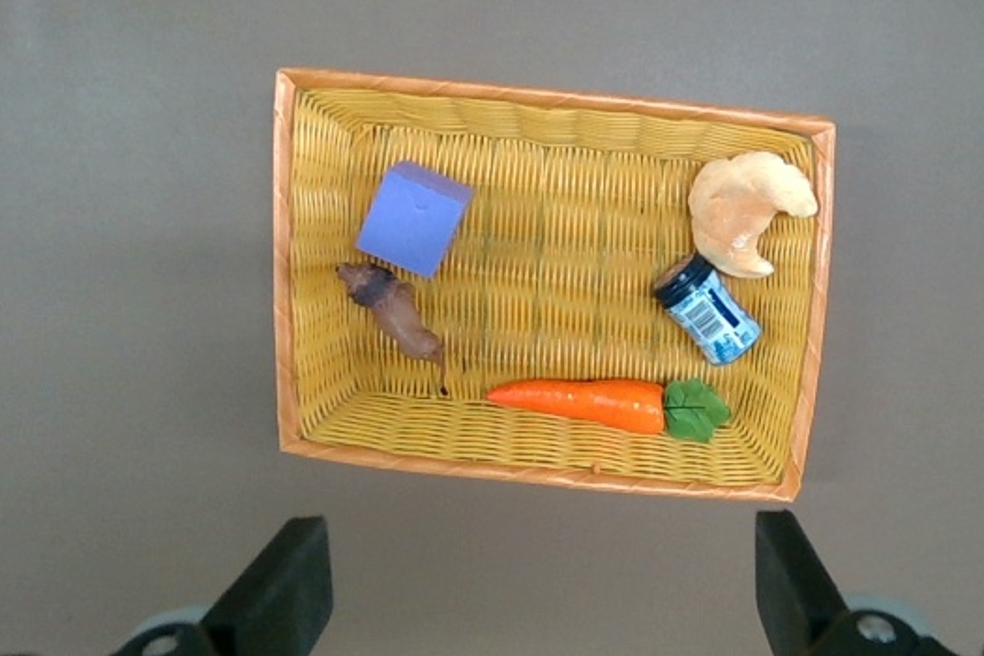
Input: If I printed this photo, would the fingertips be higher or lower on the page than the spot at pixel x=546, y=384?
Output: Lower.
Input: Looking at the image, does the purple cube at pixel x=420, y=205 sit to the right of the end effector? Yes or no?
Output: No.
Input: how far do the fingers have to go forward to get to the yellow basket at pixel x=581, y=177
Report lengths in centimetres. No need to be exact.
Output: Roughly 41 cm.
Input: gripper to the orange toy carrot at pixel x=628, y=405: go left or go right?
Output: Right.
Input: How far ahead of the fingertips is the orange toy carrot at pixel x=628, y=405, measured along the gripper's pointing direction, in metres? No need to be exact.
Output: Roughly 0.39 m.
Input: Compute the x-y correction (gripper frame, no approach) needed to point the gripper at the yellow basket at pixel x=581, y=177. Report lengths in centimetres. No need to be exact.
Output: 1 cm to the right / 8 cm up.
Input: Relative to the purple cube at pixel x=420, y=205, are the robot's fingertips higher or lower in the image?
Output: Lower.
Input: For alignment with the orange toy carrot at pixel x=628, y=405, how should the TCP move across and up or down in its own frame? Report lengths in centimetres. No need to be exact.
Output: 4 cm to the right / 10 cm down.
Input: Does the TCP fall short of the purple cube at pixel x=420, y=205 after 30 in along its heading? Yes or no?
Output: No.
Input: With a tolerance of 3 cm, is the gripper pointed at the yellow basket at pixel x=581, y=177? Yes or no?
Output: No.
